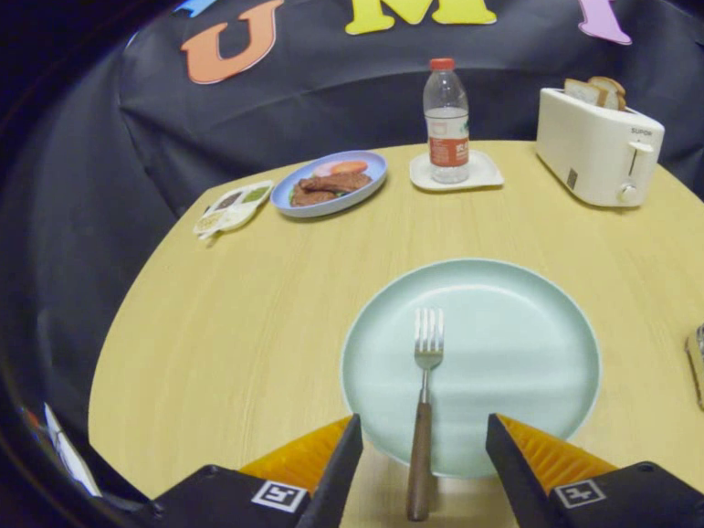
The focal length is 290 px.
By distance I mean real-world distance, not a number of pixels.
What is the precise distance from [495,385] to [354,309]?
159mm

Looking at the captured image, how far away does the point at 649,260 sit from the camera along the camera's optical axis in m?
0.215

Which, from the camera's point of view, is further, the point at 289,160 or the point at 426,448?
the point at 289,160

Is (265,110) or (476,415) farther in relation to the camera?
(265,110)

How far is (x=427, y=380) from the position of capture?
207mm

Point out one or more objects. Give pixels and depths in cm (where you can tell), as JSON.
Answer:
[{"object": "small sauce tray", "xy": [233, 207], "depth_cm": 52.8}, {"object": "pale green plate", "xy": [509, 343], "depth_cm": 21.0}, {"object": "fork", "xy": [424, 407], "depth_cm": 17.5}, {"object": "white toaster", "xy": [597, 146], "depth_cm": 23.7}, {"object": "water bottle", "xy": [446, 121]}]

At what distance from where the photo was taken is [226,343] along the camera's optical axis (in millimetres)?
312

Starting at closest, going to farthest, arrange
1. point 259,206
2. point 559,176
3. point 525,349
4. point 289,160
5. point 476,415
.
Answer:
point 476,415 < point 525,349 < point 559,176 < point 259,206 < point 289,160

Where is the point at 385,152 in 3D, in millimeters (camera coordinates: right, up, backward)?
(58, 273, -581)

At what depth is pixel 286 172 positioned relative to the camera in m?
0.630

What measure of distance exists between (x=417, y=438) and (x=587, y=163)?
40.3 centimetres

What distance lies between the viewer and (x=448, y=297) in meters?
0.262

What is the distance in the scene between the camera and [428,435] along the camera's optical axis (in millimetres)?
156

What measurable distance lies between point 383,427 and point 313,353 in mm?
107

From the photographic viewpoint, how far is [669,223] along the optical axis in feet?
0.778

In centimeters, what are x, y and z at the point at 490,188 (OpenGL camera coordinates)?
(19.9, 13.5, -39.2)

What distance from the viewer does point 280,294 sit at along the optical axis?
0.344 metres

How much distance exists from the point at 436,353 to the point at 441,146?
321mm
